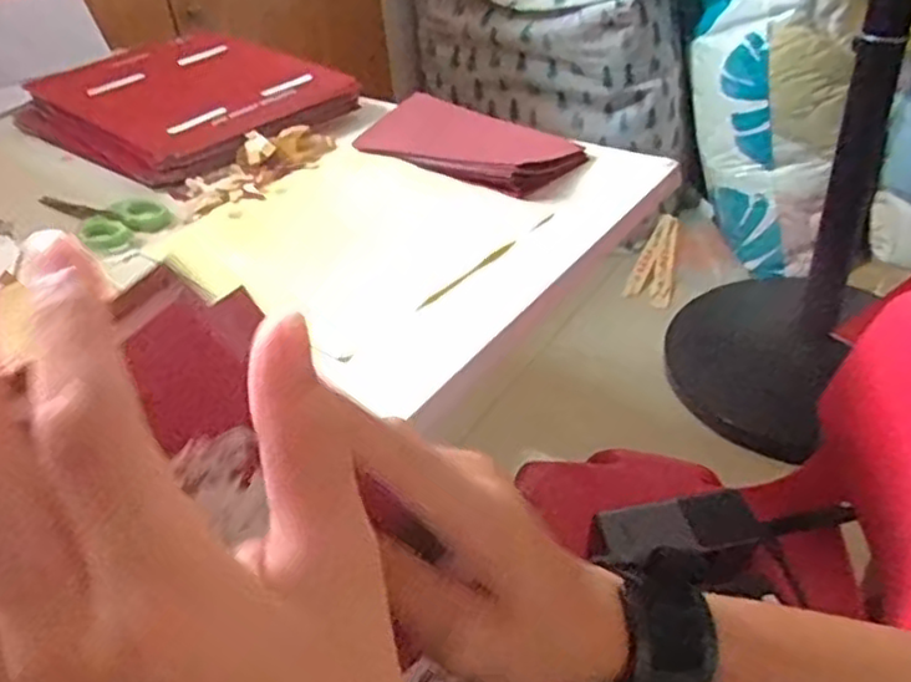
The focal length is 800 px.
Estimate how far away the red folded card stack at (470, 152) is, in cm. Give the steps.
Opposite edges: (353, 144), (586, 161)
Real size ~ 19.5 cm
Size in the image = sqrt((586 - 353)**2 + (161 - 144)**2) = 234 px
Distance = focal length * real size / size in the image = 800 * 19.5 / 234 = 66.7 cm
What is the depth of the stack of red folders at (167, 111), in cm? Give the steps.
Opposite edges: (18, 119), (359, 87)
Real size ~ 32.5 cm
Size in the image = sqrt((359 - 18)**2 + (119 - 87)**2) = 342 px
Distance = focal length * real size / size in the image = 800 * 32.5 / 342 = 76.0 cm
